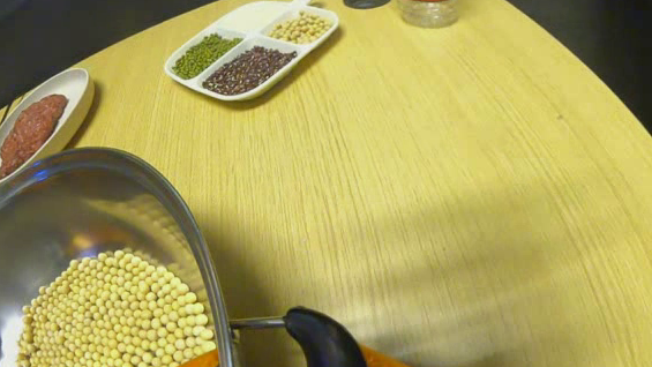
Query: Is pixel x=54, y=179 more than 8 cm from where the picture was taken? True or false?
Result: true
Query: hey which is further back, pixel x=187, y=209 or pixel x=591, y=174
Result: pixel x=591, y=174
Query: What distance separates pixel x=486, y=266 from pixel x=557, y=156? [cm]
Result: around 10.0 cm
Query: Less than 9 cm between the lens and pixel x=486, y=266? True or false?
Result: false
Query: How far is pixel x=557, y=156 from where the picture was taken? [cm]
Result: around 20.9 cm
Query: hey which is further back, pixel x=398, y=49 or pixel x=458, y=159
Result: pixel x=398, y=49
